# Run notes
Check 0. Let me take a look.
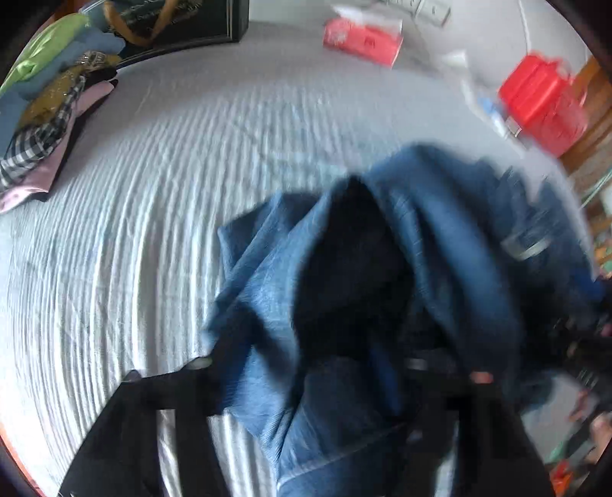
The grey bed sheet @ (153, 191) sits 15 cm from the camera.
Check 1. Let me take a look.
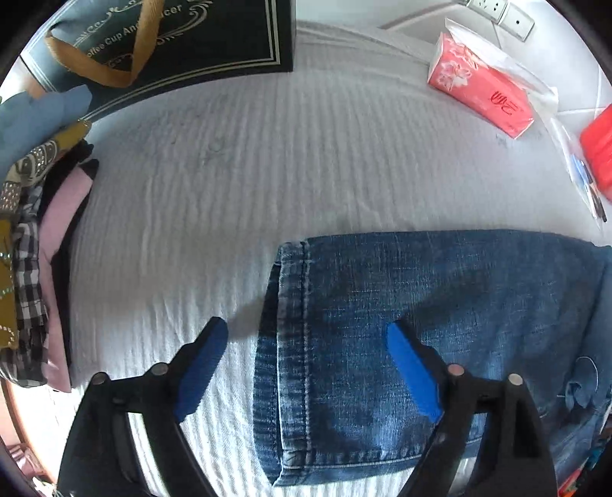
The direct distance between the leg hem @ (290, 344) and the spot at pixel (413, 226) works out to 10 cm.
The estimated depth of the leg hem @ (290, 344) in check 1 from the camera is 11 cm.
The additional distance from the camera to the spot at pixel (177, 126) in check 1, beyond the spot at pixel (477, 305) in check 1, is 5 cm.
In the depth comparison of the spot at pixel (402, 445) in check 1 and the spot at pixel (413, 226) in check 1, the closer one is the spot at pixel (402, 445) in check 1.
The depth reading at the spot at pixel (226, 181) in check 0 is 16 cm.
